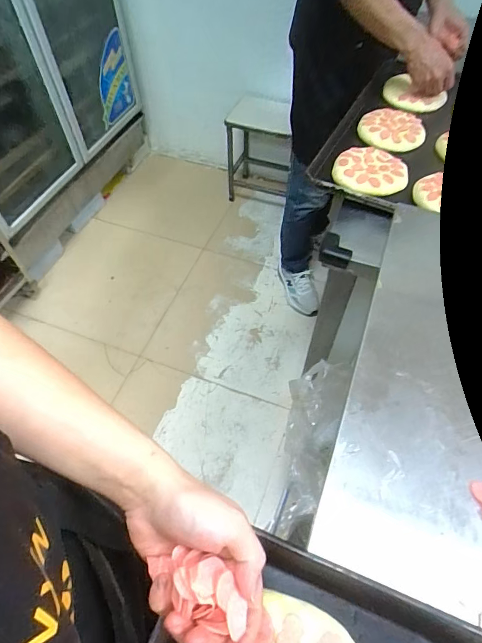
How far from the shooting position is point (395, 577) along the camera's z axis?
0.352 m

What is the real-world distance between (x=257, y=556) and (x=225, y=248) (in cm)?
164.9

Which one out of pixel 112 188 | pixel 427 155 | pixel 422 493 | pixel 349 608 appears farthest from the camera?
pixel 112 188

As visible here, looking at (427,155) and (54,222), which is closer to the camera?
(427,155)

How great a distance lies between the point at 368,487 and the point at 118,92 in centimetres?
190.1

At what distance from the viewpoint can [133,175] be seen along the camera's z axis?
211.5 cm

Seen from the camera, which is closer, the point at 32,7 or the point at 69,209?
the point at 32,7

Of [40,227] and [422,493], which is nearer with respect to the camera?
[422,493]

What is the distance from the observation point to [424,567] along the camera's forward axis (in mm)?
357

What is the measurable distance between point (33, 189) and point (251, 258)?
2.959ft

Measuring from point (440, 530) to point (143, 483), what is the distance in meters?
0.289

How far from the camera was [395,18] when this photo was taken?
0.923 m

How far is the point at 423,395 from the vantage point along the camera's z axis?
1.485 ft

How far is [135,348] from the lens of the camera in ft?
4.938

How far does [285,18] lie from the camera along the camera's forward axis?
62.89 inches

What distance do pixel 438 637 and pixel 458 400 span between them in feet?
0.740

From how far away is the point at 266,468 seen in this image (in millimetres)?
1245

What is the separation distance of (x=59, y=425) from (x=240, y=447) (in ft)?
3.578

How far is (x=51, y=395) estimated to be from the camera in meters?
0.275

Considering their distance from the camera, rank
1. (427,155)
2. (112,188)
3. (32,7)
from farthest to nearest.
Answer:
(112,188) → (32,7) → (427,155)

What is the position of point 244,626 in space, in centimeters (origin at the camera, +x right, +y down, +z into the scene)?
(0.2, 19.1, 24.9)

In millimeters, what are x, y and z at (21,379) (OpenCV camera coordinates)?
(-150, 40, 272)

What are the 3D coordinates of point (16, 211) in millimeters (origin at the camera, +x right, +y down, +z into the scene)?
(-813, -397, 1441)
